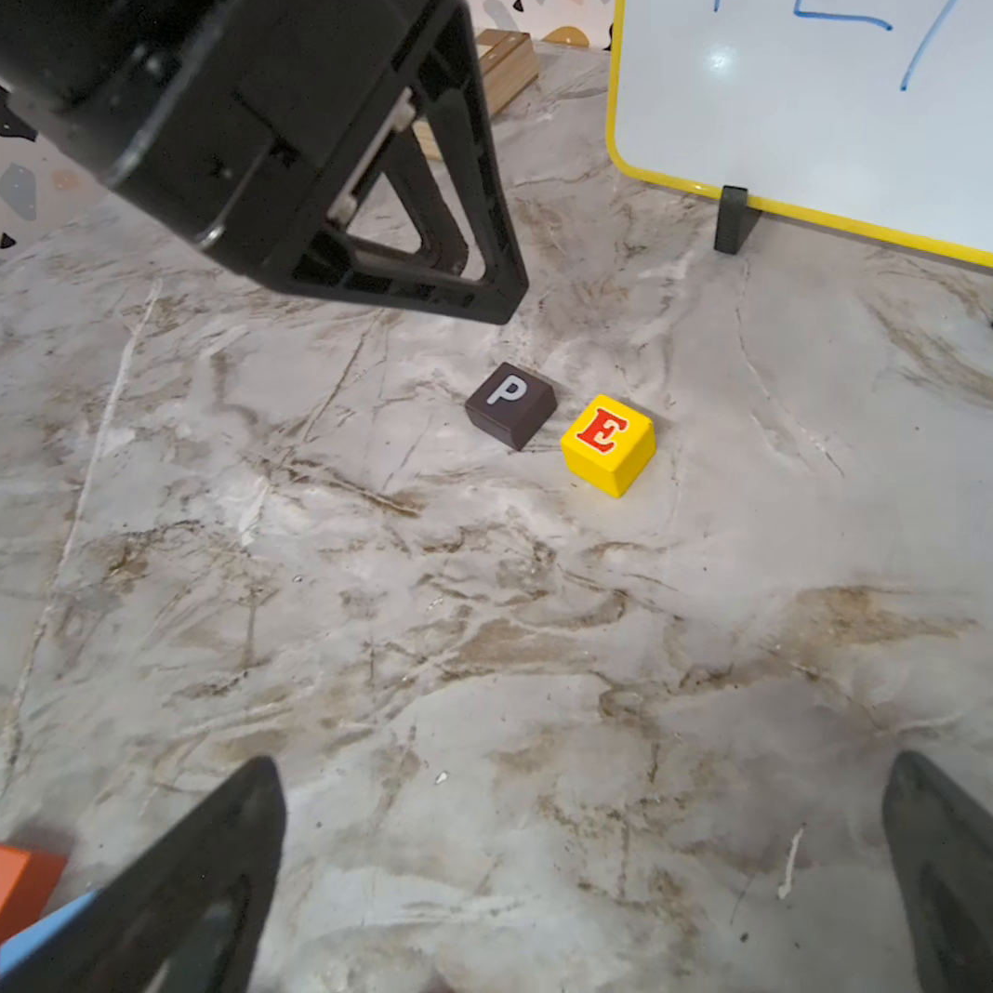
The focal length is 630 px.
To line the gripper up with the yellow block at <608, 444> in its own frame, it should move 0.8 cm to the right and 3.0 cm down.
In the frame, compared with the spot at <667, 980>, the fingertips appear higher.
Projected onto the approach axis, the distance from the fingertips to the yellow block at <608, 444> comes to 16.1 cm.
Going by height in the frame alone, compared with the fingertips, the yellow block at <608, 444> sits higher.
